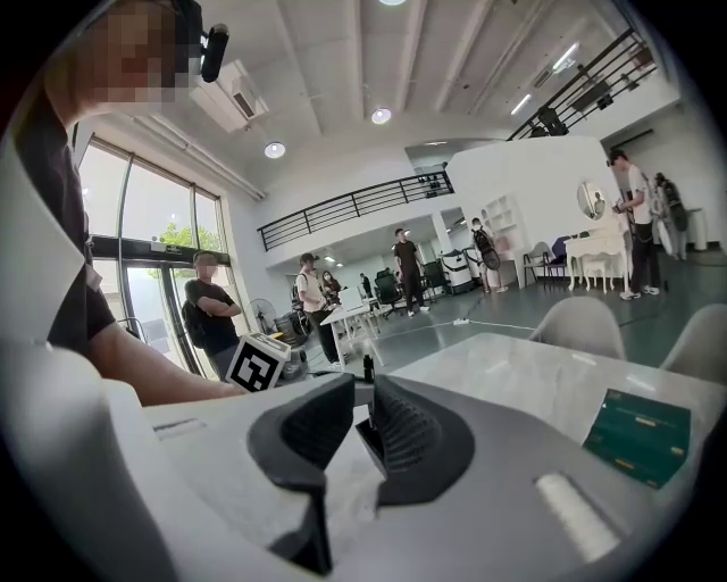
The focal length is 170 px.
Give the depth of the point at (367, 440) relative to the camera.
I'd estimate 8.2 inches.
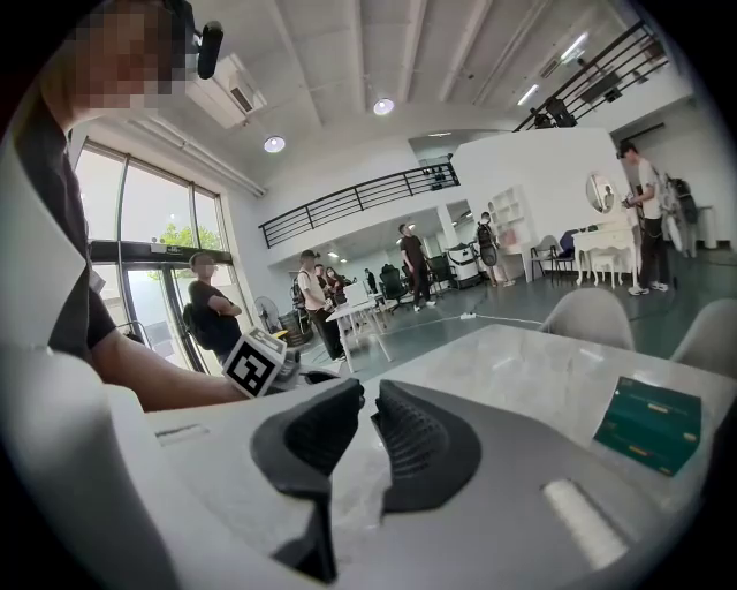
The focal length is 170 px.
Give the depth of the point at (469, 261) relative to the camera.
I'd estimate 157.5 inches.
